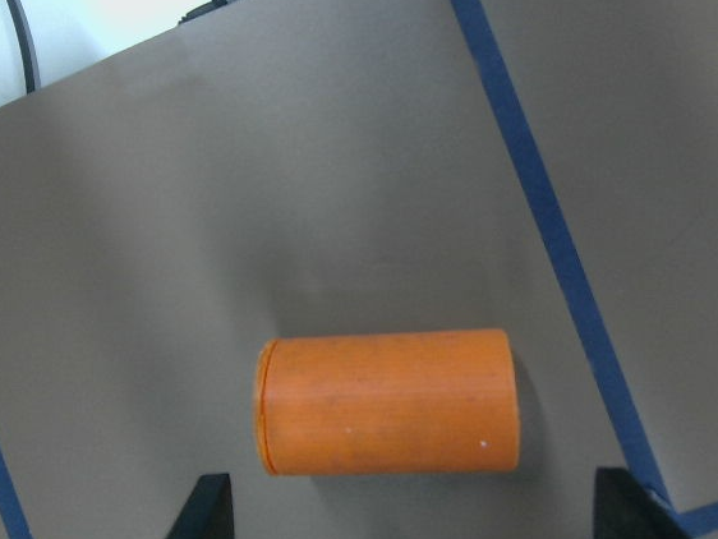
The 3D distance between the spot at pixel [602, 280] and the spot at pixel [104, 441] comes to 0.202m.
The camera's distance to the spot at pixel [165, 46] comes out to 0.230m.
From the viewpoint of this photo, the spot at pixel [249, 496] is 0.231m away.
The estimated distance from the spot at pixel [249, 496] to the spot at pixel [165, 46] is 0.178m.
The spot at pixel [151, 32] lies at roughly 0.242m from the camera.
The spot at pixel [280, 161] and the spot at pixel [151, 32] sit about 0.080m from each other.
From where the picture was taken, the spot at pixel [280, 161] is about 0.226m away.
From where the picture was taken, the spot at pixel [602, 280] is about 0.213m away.
